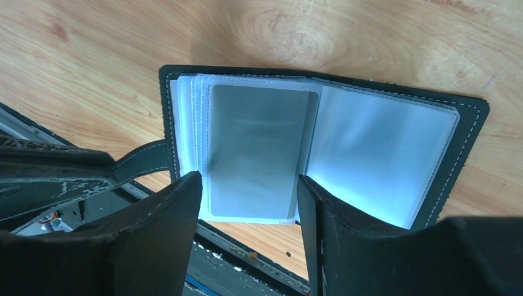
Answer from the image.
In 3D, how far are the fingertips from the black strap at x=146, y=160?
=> Around 5.8cm, I'd say.
